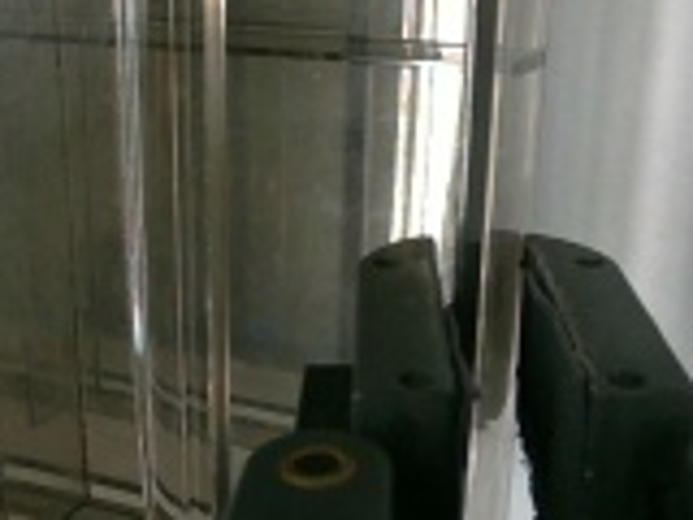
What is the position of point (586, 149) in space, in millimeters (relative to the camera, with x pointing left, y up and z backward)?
(-46, 21, -178)

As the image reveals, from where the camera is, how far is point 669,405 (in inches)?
2.99

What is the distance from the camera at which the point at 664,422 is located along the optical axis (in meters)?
0.076

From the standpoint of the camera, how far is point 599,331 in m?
0.087

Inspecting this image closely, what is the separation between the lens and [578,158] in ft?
0.588

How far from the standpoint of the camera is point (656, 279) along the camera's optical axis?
179mm

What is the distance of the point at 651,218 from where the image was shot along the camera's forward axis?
0.578 ft

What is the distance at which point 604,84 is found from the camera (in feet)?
0.569

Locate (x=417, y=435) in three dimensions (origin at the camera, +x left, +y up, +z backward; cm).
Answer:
(-0.6, -1.5, -8.0)

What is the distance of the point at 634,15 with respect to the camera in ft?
0.551

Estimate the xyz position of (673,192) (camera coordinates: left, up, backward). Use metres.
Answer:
(-0.062, 0.013, -0.173)

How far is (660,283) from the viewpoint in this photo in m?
0.179
